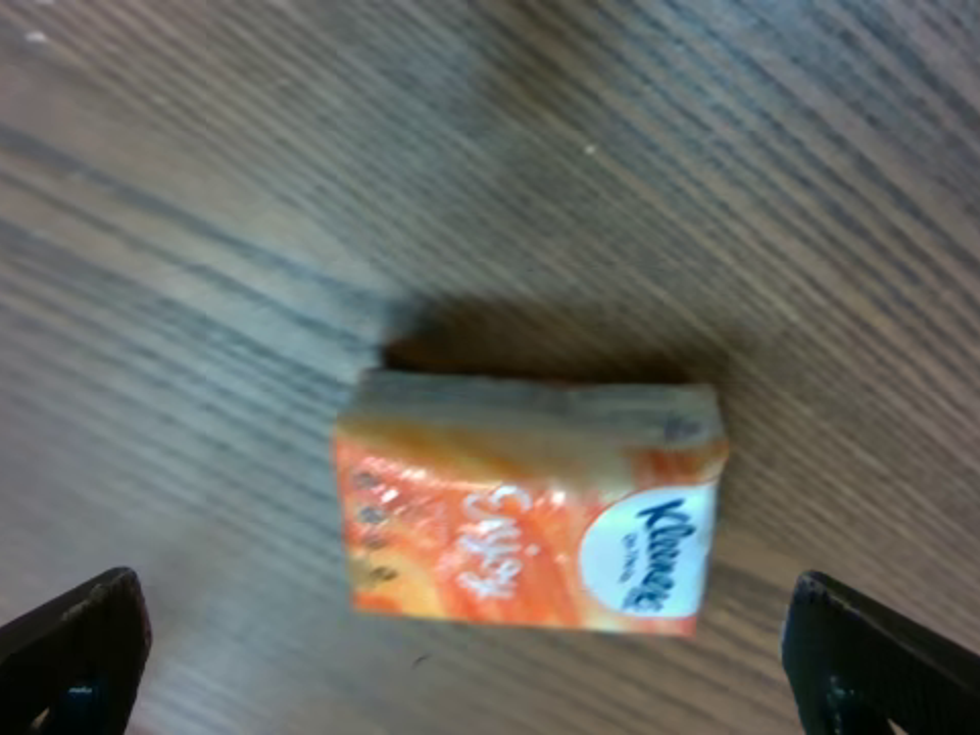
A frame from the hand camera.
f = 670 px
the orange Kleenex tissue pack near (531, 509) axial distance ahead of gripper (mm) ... 27
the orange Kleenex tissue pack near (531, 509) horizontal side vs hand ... right
